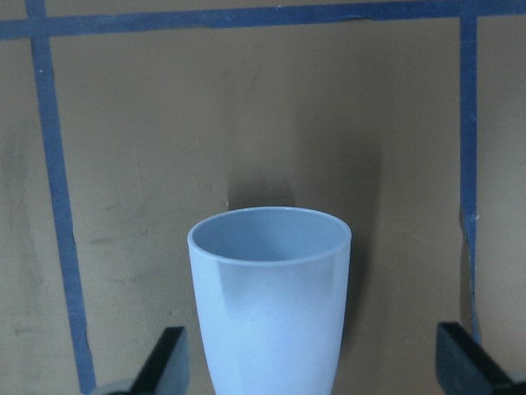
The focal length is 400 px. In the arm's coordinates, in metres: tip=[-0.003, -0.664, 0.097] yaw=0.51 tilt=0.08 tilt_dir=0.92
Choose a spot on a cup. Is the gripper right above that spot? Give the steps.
Cup: pixel (270, 265)
Where the gripper would land: (304, 317)
Gap right in the picture ≈ -0.015 m
Gap up in the picture ≈ 0.027 m
Picture right, in the arm's axes = (cos(yaw), sin(yaw)) = (cos(0.51), sin(0.51)) = (0.873, 0.488)
Picture up, in the arm's axes = (-sin(yaw), cos(yaw)) = (-0.488, 0.873)
Move = gap right × picture right + gap up × picture up = -0.015 × (0.873, 0.488) + 0.027 × (-0.488, 0.873) = (-0.026, 0.016) m
New position = tip + move = (-0.003, -0.664) + (-0.026, 0.016) = (-0.029, -0.648) m
Distance to move = √((-0.026)² + 0.016²) = 0.031 m
Lined up (within 0.02 m)? 0.031 ≥ 0.02, so no
